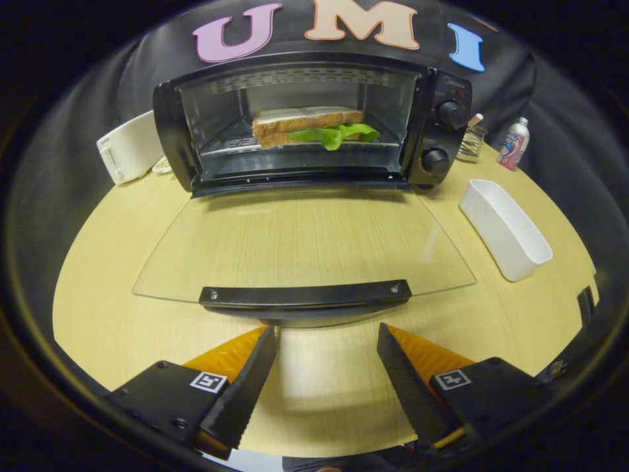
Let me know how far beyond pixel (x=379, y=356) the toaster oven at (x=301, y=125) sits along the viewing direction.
5.4 cm
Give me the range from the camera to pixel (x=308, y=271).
18.4 cm
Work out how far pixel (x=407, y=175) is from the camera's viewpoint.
23.0 cm
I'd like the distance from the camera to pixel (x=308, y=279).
17.9 cm
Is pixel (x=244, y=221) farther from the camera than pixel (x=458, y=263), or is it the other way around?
pixel (x=244, y=221)
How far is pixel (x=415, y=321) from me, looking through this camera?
14.8 cm
